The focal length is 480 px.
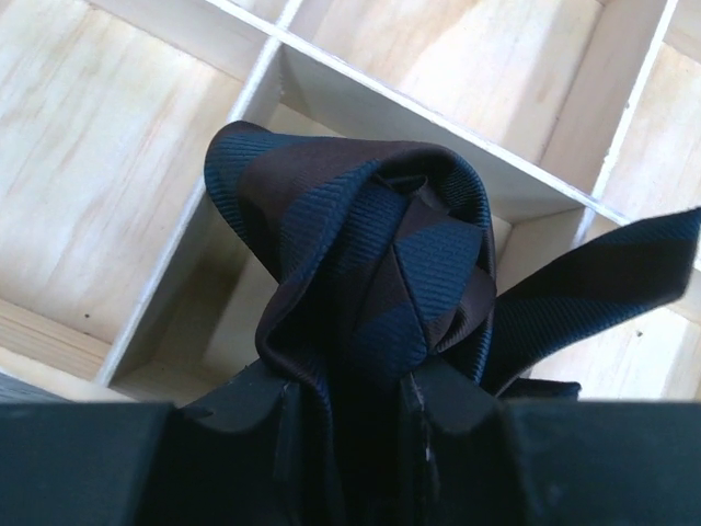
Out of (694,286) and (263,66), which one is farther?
(694,286)

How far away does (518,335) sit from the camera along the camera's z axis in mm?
116

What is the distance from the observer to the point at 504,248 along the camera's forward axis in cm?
18.9

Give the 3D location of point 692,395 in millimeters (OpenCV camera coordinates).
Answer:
(153, 59, 205)

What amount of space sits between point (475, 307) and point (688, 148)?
0.18 metres

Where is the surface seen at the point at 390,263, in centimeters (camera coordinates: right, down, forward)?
(0.8, 0.0, 9.2)

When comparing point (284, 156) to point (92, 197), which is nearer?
point (284, 156)

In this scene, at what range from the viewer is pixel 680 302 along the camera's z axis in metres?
0.19

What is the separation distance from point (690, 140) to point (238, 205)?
208mm

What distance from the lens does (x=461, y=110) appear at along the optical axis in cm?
18.9

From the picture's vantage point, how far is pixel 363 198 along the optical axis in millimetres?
97

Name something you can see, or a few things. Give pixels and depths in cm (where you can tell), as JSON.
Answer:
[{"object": "navy-and-brown striped tie", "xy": [387, 252]}, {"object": "pale compartment tray", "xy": [397, 104], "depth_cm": 13.9}]

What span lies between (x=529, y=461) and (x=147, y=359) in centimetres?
15.1

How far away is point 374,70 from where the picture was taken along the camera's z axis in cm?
18.4

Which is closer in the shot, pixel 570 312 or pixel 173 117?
pixel 570 312

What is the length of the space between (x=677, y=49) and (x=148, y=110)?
22.5 centimetres

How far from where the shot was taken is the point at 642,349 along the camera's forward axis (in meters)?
0.20

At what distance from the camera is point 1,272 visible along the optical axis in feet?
0.53
